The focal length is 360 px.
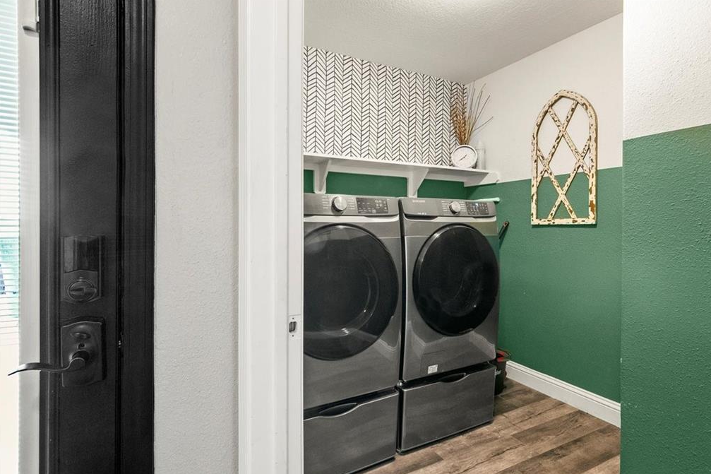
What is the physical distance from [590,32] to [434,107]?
3.95ft

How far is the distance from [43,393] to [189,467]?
294 mm

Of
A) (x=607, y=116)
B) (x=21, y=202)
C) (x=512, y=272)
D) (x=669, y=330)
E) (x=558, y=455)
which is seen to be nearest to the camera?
(x=21, y=202)

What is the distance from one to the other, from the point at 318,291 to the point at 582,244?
1847 millimetres

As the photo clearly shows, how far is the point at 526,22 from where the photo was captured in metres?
2.32

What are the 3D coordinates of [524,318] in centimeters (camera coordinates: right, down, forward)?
(130, 62, 276)

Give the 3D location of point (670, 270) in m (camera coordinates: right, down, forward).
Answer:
(1.19, 0.13, 1.35)

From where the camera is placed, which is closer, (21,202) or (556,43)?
(21,202)

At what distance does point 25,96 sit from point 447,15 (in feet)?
7.47

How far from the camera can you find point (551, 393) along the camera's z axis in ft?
8.27

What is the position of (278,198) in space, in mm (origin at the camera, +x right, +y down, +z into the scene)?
(-155, -77, 725)

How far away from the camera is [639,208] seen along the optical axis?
1.45 meters

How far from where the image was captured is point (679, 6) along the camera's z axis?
133cm

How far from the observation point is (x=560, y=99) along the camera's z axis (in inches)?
100

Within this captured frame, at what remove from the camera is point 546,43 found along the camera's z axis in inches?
102

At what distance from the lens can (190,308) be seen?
700 millimetres

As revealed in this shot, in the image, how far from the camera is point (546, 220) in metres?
2.58

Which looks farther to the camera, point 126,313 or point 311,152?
point 311,152

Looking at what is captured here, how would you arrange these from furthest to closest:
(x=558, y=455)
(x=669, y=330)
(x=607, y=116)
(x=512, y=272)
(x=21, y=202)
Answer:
(x=512, y=272), (x=607, y=116), (x=558, y=455), (x=669, y=330), (x=21, y=202)

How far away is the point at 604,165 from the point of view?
2271 millimetres

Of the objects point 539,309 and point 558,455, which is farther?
point 539,309

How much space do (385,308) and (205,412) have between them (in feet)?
3.75

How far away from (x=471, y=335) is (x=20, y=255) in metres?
1.97
